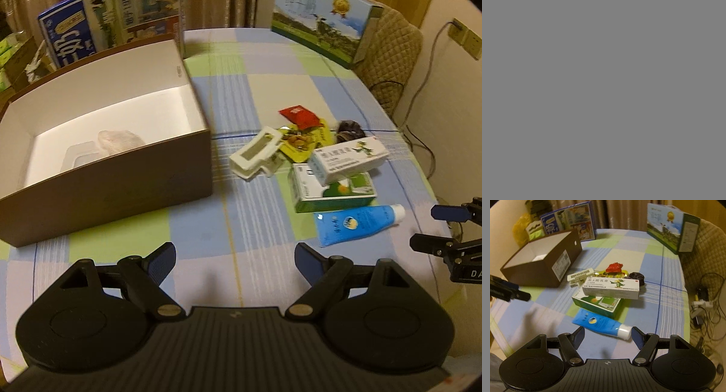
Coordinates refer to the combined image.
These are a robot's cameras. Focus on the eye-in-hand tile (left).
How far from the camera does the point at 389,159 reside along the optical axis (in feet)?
1.097

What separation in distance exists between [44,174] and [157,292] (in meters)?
0.377

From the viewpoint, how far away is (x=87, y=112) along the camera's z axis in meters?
0.344

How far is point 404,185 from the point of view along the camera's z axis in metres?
0.307

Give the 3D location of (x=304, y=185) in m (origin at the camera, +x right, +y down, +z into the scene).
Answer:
(0.082, -0.006, 0.261)

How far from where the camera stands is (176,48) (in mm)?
275

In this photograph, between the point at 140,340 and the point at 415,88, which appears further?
the point at 415,88

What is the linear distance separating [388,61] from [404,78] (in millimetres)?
137

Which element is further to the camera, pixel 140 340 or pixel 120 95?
pixel 120 95

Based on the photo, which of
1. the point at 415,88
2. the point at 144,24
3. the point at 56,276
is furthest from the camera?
the point at 415,88

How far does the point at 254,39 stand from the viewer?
519 mm

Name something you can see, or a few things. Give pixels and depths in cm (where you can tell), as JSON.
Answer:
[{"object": "long white carton", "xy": [350, 158], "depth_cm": 25.4}, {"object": "clear plastic tray", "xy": [80, 155]}, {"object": "dark scrunchie", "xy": [350, 130], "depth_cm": 32.5}, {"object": "red sachet", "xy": [298, 116], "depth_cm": 33.0}, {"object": "white cap", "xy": [398, 213], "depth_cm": 24.9}, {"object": "white plastic clip-like case", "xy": [256, 153], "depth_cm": 29.7}]

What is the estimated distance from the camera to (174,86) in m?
0.383

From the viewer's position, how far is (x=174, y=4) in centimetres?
31.4

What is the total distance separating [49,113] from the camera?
299 mm

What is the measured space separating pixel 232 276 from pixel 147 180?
13.5cm

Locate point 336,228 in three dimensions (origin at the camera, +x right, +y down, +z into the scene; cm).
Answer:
(12.8, 4.7, 26.2)

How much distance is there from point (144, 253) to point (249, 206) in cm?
13.9
